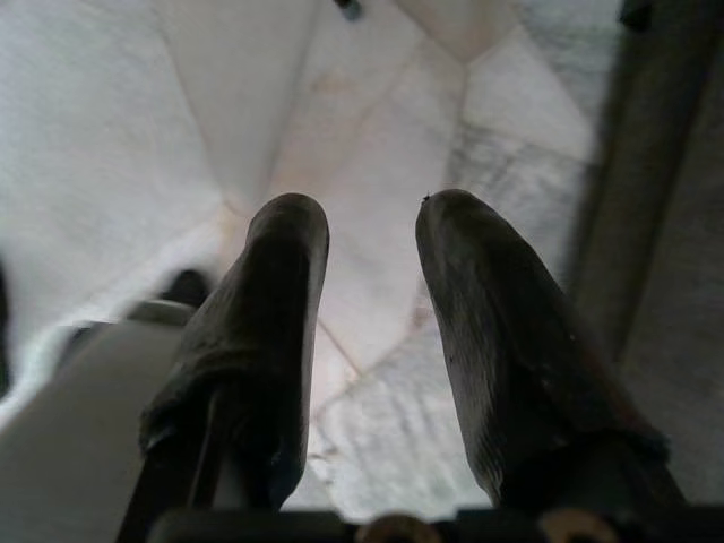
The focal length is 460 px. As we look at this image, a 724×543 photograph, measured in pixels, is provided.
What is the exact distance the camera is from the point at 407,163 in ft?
2.168

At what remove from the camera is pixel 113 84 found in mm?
566

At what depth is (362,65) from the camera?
2.081 ft

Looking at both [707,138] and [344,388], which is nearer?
[707,138]

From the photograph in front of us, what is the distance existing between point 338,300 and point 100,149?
0.363 meters

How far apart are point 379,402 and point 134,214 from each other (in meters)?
0.429

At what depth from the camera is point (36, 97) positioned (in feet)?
1.801

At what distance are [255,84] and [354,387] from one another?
0.444m

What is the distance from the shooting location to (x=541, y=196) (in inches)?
28.13

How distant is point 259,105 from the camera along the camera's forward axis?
0.608 metres

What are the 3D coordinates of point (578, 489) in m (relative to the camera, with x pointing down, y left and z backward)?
(0.036, -0.034, -0.072)

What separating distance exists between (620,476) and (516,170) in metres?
0.689

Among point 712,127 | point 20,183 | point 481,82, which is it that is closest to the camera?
point 712,127

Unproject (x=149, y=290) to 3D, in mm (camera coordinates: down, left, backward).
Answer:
(35, 277, -599)

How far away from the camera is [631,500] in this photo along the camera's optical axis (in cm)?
6.2

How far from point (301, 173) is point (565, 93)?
1.422ft

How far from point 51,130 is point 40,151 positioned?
0.028m

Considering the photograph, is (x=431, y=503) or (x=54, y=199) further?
(x=431, y=503)

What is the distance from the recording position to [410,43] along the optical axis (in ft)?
2.124

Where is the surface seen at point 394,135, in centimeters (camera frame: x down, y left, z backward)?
(-18.4, -4.8, -65.3)

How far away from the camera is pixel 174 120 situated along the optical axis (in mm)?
586

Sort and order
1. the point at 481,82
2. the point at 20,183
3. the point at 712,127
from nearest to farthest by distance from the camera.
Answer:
the point at 712,127 < the point at 20,183 < the point at 481,82

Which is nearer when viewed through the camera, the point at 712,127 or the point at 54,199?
the point at 712,127
